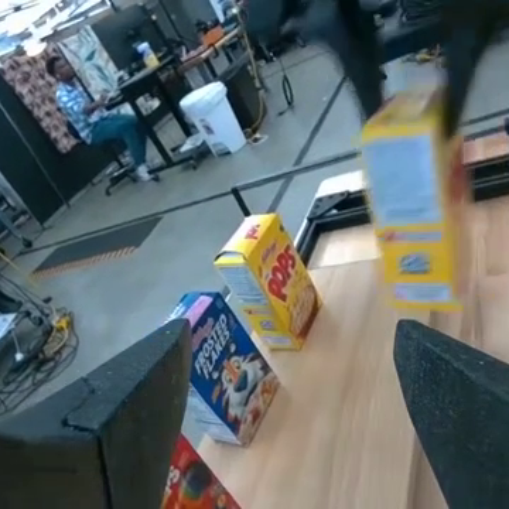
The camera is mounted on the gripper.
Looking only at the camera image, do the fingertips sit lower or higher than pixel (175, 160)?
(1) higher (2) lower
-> (2)
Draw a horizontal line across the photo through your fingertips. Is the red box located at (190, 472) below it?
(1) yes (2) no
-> (1)
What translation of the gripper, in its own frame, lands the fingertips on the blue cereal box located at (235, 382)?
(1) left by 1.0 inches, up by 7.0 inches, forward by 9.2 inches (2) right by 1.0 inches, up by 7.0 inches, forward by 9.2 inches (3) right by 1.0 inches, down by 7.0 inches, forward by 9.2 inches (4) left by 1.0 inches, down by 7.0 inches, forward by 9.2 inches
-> (4)
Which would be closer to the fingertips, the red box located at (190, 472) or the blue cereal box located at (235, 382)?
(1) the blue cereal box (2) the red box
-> (2)
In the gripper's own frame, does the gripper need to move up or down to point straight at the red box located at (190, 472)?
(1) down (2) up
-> (1)
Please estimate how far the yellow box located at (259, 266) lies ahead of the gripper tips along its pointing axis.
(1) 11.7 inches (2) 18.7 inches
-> (1)
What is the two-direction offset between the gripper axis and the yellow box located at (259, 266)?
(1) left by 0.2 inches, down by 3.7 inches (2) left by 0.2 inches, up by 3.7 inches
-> (1)
